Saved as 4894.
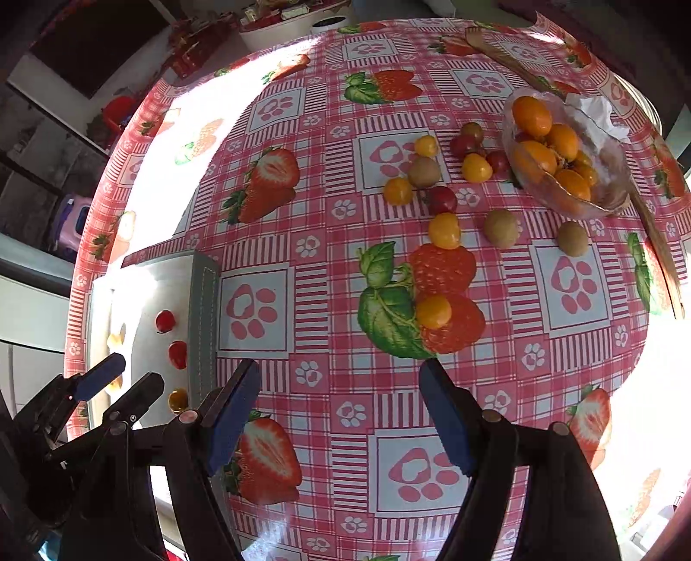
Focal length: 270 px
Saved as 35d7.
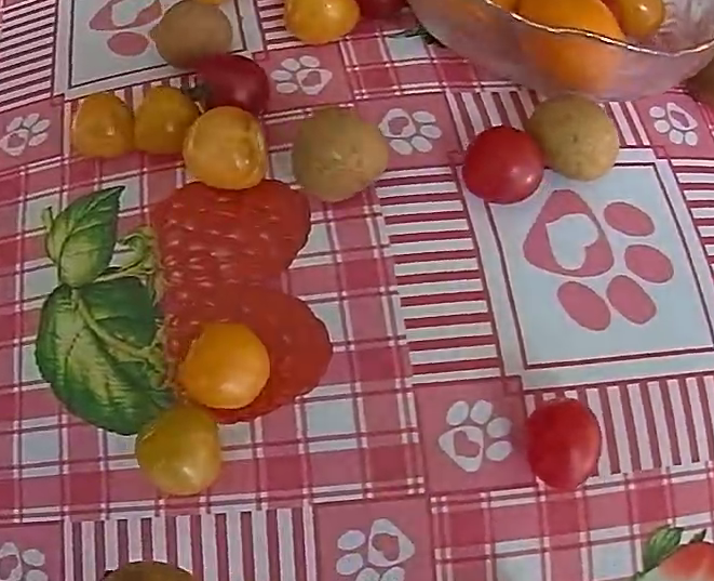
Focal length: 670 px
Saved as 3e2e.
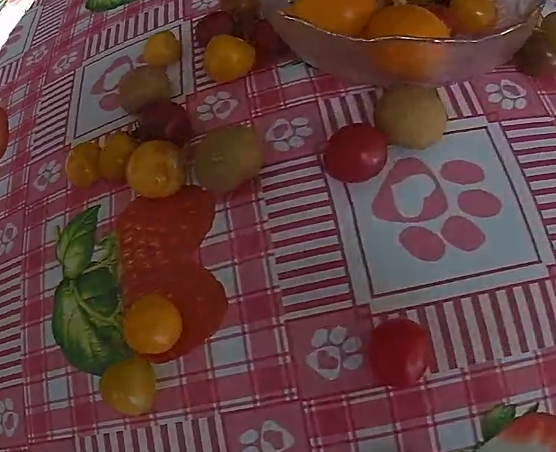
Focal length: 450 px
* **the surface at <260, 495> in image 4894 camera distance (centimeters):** 16.3
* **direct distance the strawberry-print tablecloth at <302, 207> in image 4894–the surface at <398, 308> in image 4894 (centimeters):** 11.2
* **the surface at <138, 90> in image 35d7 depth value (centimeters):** 21.5
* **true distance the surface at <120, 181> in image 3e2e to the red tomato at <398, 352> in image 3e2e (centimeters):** 14.6
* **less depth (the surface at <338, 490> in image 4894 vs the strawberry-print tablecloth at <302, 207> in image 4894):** surface at <338, 490> in image 4894
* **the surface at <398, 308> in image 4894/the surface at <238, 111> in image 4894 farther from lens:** surface at <238, 111> in image 4894
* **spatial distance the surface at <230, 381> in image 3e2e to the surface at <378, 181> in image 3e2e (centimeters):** 9.3
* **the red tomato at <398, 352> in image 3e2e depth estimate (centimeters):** 13.1
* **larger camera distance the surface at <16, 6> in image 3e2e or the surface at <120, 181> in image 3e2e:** surface at <16, 6> in image 3e2e
